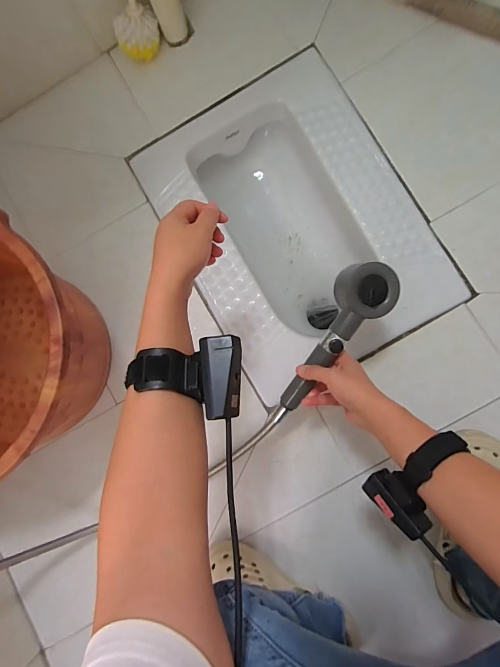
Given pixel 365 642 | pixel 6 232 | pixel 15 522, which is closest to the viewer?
pixel 6 232

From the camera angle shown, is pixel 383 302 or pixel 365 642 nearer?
pixel 383 302

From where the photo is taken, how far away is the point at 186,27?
680 mm

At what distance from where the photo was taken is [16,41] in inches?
24.38

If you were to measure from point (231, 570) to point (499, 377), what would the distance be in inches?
20.72

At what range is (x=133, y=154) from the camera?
0.683 metres

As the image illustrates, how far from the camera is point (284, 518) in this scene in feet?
1.968

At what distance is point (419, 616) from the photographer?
0.563m

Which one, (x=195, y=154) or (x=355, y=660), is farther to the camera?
(x=195, y=154)

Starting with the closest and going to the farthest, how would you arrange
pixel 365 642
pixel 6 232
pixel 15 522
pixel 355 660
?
1. pixel 355 660
2. pixel 6 232
3. pixel 365 642
4. pixel 15 522

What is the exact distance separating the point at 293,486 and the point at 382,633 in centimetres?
26.0

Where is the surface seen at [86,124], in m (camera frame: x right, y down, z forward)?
(-0.310, -0.397, 0.684)

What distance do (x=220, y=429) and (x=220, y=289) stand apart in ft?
0.805

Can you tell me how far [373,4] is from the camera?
0.663 metres

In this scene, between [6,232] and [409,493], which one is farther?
[6,232]

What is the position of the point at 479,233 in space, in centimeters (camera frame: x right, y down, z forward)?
(38.7, -16.9, 60.6)

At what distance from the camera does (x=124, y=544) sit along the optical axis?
0.807 ft

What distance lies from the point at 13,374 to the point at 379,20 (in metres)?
0.922

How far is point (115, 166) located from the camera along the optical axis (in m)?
0.684

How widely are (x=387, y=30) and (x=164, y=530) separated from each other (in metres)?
0.878

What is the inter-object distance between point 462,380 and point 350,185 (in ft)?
1.266

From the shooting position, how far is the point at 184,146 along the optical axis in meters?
0.665

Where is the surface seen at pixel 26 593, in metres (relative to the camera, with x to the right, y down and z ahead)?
(-0.390, 0.453, 0.626)
